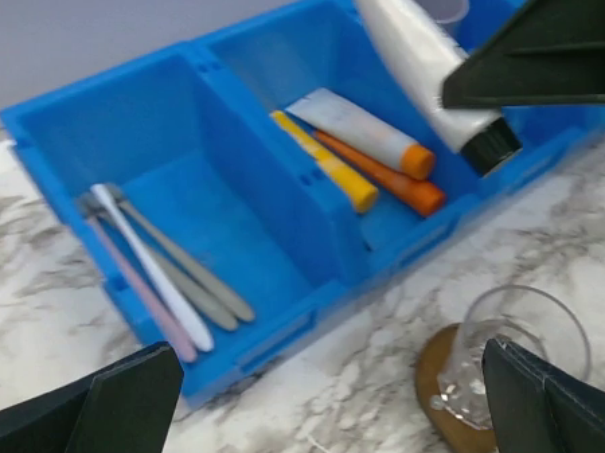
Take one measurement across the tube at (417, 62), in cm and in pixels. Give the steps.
Physical size ≈ 3.3 cm
Edge pixels: (396, 78), (451, 37)
Size in the image = √((451 − 396)² + (78 − 37)²) = 69 px
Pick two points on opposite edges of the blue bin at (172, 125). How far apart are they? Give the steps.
Physical size ≈ 24.7 cm
Edge pixels: (250, 21), (410, 263)
Size in the image = √((410 − 250)² + (263 − 21)²) = 290 px
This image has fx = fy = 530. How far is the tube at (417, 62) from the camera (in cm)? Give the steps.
Depth = focal length × physical size ÷ size in the image = 530 × 3.3 ÷ 69 = 25.3 cm
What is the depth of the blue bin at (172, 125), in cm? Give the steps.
Depth = focal length × physical size ÷ size in the image = 530 × 24.7 ÷ 290 = 45.1 cm
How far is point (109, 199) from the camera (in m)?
0.45
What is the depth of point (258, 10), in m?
0.61
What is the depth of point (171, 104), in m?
0.45
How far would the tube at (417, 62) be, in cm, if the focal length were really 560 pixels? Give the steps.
Depth = focal length × physical size ÷ size in the image = 560 × 3.3 ÷ 69 = 26.8 cm
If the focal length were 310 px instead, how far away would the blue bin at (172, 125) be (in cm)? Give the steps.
Depth = focal length × physical size ÷ size in the image = 310 × 24.7 ÷ 290 = 26.4 cm
